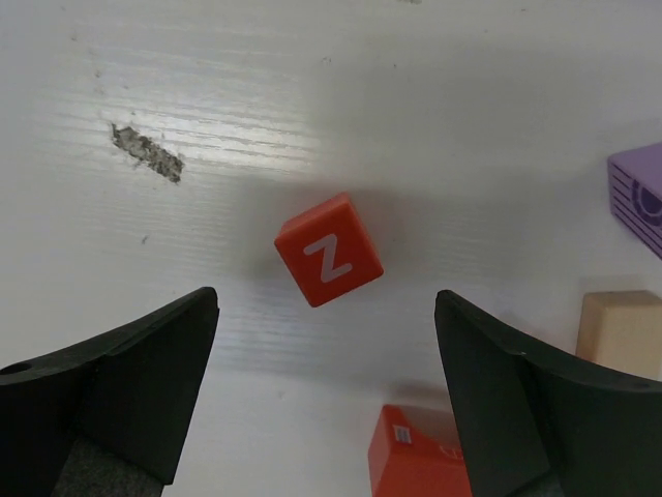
Checking the spot at (310, 356) against the spot at (364, 274), the farther from the camera turns out to be the spot at (310, 356).
Relative to the camera, the spot at (65, 230) sits at a depth of 16.9 centimeters.
The photo places the spot at (294, 244) at a depth of 14.5 centimeters.
The depth of the spot at (644, 345) is 16.9 centimeters.
In this image, the depth of the spot at (1, 170) is roughly 16.2 centimeters.
The distance between the lens and the spot at (522, 279) is 17.7 centimeters.
